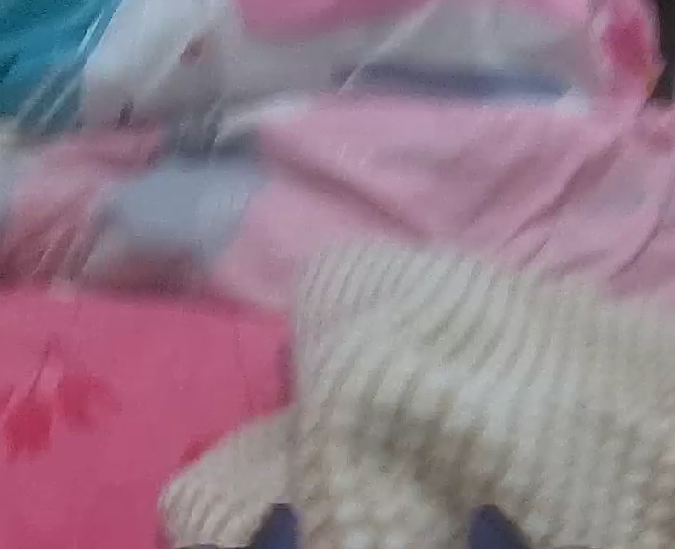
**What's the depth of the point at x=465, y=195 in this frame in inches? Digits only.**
25.9

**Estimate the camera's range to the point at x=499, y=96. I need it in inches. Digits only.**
28.7

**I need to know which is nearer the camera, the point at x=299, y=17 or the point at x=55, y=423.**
point at x=55, y=423

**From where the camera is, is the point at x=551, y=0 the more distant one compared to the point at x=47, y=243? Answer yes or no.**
yes

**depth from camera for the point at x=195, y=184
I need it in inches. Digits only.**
26.0

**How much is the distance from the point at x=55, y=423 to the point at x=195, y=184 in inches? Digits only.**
12.1

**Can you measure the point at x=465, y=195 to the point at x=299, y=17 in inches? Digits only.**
10.6

